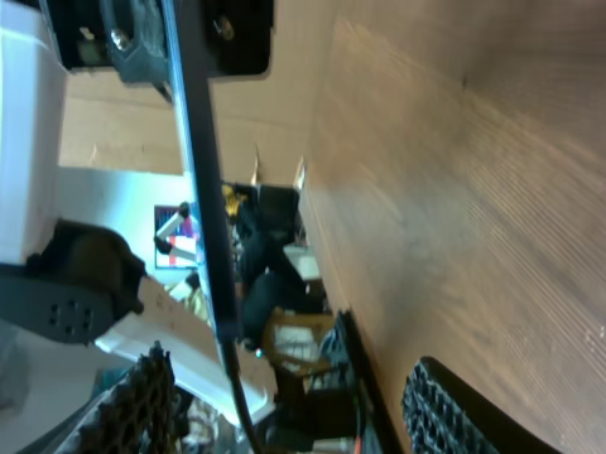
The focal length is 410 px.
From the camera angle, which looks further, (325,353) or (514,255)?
(325,353)

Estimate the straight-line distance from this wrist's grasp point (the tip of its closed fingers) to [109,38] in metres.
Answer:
0.155

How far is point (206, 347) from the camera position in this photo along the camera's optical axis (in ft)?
1.318

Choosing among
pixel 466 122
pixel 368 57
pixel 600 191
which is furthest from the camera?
pixel 368 57

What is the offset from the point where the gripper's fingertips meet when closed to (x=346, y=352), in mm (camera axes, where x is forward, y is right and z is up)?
(477, 61, -141)

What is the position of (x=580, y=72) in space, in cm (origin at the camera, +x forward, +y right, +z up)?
(26.6, 18.2, 10.2)

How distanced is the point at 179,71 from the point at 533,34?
12.32 inches

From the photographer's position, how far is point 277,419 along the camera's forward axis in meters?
0.457

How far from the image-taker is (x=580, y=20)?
267 millimetres

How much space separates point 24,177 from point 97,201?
3.655 m

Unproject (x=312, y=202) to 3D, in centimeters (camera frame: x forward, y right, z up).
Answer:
(86.9, 2.0, 5.2)

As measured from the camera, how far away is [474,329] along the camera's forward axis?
0.352 metres

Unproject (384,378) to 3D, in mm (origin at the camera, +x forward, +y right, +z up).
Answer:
(509, 101, -189)

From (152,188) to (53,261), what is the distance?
3.541m

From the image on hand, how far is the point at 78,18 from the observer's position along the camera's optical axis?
0.587ft

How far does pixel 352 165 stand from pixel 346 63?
0.193 meters

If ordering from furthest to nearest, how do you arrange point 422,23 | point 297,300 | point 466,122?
point 297,300 → point 422,23 → point 466,122

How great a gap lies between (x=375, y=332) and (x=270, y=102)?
0.539 metres

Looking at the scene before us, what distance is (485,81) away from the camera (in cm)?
35.4

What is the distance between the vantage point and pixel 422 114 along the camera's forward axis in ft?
1.492

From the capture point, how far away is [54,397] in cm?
392.0

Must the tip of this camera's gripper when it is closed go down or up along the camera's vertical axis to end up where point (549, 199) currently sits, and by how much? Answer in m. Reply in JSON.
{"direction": "up", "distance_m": 0.053}

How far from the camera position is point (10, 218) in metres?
0.287

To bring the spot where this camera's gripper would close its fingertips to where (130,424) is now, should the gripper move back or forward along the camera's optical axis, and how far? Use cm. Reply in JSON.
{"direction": "back", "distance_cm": 2.6}

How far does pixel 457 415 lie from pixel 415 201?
1.341 feet

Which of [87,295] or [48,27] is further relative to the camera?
[87,295]

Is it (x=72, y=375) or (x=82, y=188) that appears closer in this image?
(x=82, y=188)
